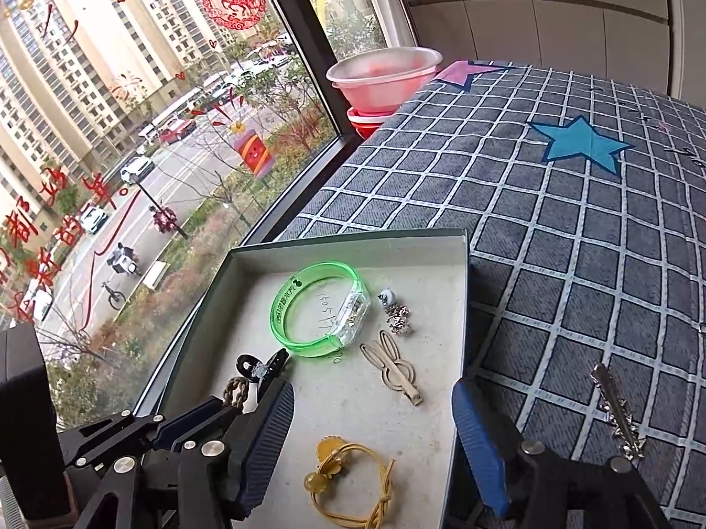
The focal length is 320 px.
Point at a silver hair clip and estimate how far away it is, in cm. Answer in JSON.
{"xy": [395, 313], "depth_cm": 21.8}
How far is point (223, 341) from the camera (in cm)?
26.0
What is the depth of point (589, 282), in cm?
18.7
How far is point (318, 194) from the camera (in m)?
0.334
